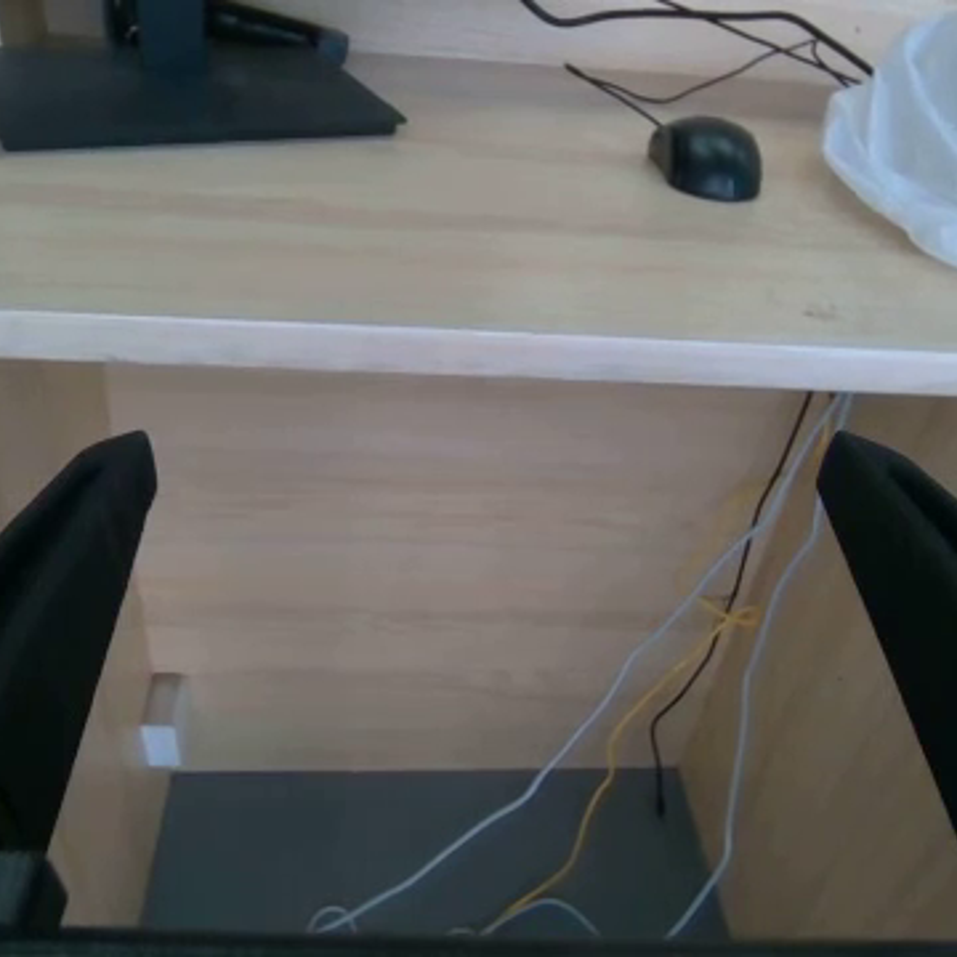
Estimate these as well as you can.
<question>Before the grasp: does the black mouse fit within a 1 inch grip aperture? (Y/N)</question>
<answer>N</answer>
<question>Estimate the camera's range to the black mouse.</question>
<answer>18.2 inches</answer>
